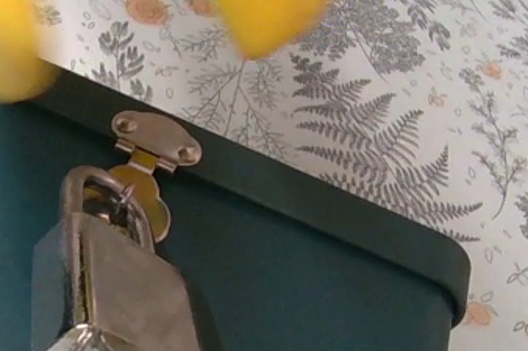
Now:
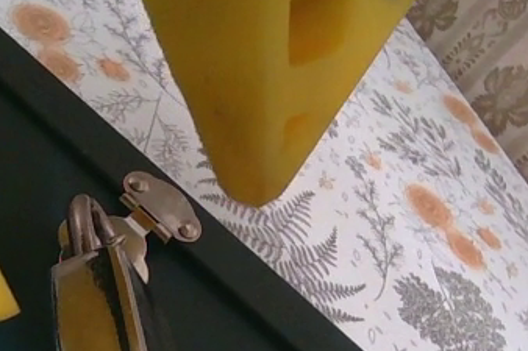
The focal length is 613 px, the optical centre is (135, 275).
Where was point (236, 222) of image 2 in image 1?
[336, 148]
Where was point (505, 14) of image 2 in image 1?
out of view
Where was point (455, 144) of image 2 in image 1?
out of view
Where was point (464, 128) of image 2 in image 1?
out of view
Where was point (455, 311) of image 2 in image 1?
out of view
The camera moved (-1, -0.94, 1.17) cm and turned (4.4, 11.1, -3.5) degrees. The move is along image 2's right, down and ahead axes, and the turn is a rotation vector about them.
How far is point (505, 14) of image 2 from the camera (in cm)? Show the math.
In image 1: out of view, so can't triangulate
Depth by eye: about 57.5 cm
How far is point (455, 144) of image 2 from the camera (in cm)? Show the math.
In image 1: out of view, so can't triangulate
Depth by eye: about 52.7 cm
